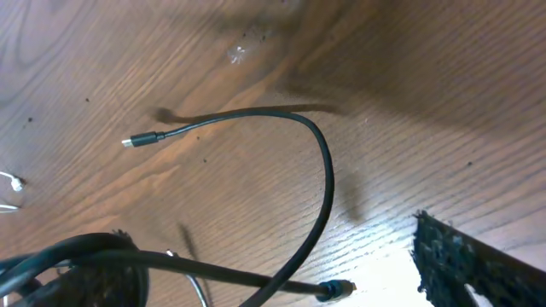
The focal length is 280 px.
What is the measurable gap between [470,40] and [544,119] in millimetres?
57

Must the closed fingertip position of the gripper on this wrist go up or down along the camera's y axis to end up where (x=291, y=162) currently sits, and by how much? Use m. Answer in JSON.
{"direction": "up", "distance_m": 0.027}

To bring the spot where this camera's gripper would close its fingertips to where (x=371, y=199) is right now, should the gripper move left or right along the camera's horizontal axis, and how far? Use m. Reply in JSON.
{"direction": "right", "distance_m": 0.068}

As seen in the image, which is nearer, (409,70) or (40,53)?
(409,70)

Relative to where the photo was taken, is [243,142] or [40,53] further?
[40,53]

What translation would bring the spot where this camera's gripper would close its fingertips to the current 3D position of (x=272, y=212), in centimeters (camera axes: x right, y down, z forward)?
(0.2, 1.3, 12.4)

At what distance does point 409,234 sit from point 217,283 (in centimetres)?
16.8

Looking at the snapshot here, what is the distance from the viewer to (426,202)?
0.17m

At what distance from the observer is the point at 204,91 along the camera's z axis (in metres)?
0.24

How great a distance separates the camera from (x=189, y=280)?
26.1 centimetres

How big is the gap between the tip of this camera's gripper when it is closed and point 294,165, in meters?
0.12

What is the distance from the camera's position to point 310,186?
20.4 centimetres

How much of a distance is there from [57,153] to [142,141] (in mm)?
151

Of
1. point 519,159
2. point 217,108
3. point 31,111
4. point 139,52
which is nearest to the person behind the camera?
point 519,159

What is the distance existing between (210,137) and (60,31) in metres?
0.24

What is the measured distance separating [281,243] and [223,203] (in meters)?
0.06

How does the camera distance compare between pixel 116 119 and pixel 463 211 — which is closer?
pixel 463 211

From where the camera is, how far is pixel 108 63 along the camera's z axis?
283 mm

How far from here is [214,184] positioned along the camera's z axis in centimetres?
24.0

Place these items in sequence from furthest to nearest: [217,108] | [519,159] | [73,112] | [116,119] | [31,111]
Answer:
[31,111], [73,112], [116,119], [217,108], [519,159]

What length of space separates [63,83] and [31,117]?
0.08 metres

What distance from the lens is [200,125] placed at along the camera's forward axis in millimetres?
241

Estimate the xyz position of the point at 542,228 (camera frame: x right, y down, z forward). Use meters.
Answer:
(0.149, 0.042, 0.151)

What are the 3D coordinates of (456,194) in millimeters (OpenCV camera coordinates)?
(113, 26, 166)

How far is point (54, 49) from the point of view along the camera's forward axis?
1.049ft

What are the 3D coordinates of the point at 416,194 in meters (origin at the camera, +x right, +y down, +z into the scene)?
(0.093, 0.027, 0.175)

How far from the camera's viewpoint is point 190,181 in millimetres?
250
